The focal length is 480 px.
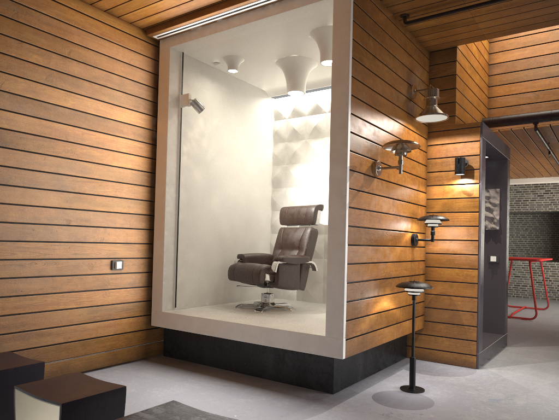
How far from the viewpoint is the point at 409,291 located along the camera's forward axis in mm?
3763

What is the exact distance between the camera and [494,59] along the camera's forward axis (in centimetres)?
581

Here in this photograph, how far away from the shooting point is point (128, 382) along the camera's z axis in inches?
150

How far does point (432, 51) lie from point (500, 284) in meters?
2.72

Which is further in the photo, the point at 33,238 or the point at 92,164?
the point at 92,164

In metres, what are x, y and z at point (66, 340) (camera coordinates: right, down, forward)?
(-1.71, 0.85, 3.88)

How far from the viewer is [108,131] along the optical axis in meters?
4.17

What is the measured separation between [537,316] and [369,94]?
634 cm

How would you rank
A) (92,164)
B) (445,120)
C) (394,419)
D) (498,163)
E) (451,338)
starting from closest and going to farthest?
1. (394,419)
2. (92,164)
3. (445,120)
4. (451,338)
5. (498,163)

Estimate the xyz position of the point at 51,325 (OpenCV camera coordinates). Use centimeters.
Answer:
(-178, 71, 377)

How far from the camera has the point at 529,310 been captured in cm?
902

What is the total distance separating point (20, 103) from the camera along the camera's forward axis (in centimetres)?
356

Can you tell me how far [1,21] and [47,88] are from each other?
519mm

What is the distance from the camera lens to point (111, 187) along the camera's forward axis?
4208 mm

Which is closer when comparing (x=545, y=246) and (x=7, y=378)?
(x=7, y=378)

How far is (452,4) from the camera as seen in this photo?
386 cm

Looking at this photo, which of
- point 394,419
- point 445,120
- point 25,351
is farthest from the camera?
point 445,120

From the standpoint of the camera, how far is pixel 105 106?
4.15m

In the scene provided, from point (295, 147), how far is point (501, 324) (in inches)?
123

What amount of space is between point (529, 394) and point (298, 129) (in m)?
3.55

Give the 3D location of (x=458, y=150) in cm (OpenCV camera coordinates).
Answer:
(173, -80, 465)

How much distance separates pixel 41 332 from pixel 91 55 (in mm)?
2281
